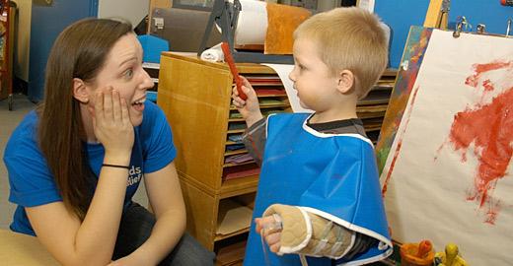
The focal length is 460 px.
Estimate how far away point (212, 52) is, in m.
1.41
